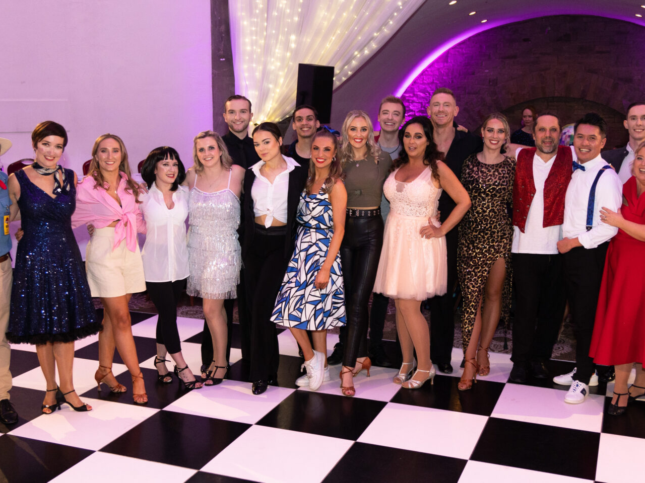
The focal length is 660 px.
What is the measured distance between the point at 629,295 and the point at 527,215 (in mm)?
625

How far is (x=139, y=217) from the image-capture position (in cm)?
339

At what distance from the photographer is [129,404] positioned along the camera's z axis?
342 cm

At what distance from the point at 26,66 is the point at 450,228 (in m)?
4.24

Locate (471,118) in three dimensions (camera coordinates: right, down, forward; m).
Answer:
(2.23, -1.84, 9.76)

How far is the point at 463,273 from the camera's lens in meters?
3.51

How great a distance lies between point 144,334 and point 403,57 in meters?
5.70

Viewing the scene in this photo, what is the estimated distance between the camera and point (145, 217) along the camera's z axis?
3425 millimetres

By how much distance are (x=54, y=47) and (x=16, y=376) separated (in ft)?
10.6

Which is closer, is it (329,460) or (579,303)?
(329,460)

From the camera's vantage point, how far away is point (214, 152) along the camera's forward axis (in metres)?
3.47

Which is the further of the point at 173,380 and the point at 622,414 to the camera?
the point at 173,380

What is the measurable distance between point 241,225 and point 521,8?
648 centimetres

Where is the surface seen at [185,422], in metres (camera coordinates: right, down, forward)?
(-0.65, 0.86, 3.17)

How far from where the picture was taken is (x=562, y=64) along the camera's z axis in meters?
9.12

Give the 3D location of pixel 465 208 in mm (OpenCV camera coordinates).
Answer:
(736, -169, 3344)

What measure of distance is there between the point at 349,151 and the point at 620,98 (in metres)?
7.00

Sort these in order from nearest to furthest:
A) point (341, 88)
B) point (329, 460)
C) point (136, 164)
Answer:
point (329, 460), point (136, 164), point (341, 88)

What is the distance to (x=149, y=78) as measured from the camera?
6.18 m

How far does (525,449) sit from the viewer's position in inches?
111

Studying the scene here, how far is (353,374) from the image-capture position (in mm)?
3613

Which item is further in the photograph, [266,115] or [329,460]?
[266,115]

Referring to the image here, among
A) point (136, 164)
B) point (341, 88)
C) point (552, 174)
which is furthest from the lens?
point (341, 88)
